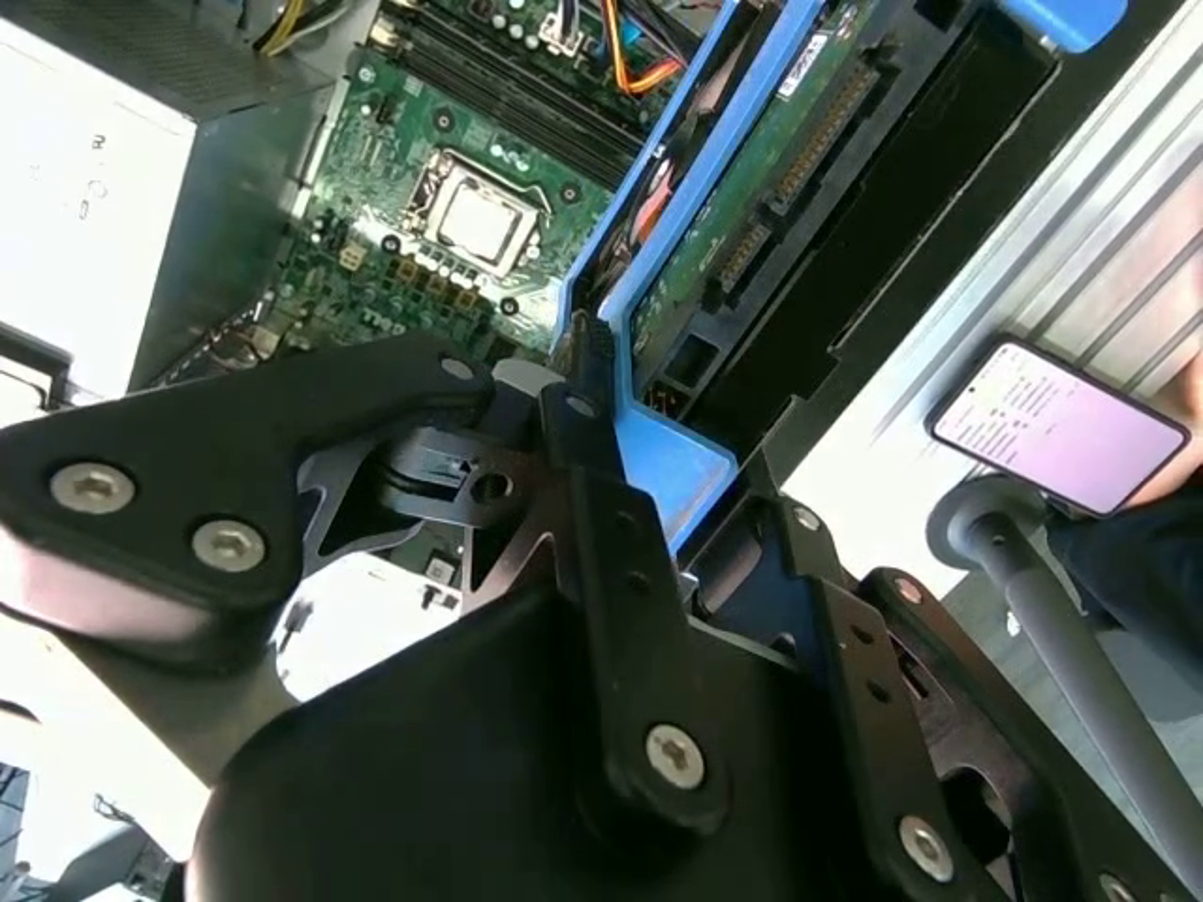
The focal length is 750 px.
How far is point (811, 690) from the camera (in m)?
0.087
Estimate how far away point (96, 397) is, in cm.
31.4
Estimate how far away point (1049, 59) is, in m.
0.110
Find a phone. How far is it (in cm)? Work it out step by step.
Position in the image: (1025, 414)
Edge pixels: (1031, 483), (1085, 376)
Apparent size = √((1085 − 1031)² + (483 − 376)²) = 120 px
True size ≈ 7.9 cm
Distance from the camera = focal length × true size / apparent size = 750 × 7.9 / 120 = 49.4 cm
